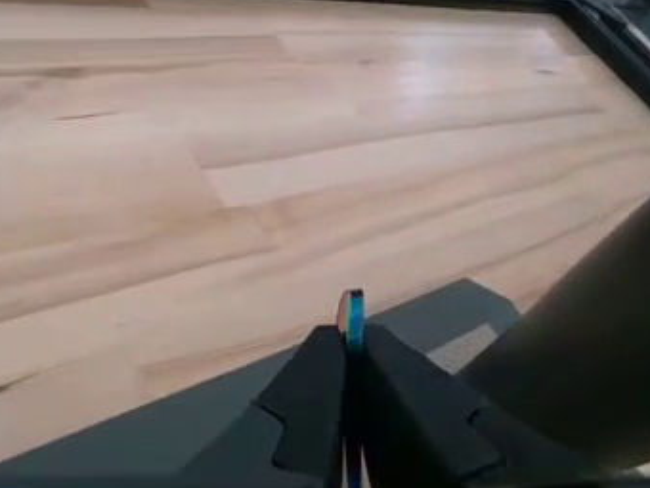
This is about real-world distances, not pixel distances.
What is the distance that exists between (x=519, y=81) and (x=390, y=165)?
0.21 meters

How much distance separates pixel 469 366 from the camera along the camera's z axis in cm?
25.5

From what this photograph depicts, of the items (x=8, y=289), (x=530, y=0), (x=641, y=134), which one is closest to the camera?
(x=8, y=289)

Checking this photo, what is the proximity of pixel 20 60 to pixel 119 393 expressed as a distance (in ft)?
0.53

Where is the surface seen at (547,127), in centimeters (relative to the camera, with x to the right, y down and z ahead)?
(16.9, -8.9, 47.8)

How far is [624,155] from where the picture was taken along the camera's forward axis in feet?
1.68

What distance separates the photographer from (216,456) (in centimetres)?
6.3

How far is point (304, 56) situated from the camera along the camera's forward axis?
1.240ft

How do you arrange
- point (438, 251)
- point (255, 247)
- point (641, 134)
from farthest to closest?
point (641, 134) → point (438, 251) → point (255, 247)

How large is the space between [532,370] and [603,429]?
28 mm

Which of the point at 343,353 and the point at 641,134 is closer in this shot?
the point at 343,353

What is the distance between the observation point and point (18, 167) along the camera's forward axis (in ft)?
0.76

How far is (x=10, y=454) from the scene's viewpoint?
172mm

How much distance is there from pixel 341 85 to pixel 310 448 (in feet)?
1.10

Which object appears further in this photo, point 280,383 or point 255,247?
point 255,247

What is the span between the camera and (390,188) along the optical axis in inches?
13.23

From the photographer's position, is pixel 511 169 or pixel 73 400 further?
pixel 511 169

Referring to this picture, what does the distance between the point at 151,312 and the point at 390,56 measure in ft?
0.92

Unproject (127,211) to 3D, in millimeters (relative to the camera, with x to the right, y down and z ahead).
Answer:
(-79, -13, 244)

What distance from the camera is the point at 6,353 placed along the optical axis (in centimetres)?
18.9

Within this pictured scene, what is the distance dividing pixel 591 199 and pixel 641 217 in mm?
266

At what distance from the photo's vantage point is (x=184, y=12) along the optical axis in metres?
0.35

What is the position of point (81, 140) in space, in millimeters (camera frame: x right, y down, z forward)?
(-102, -43, 255)
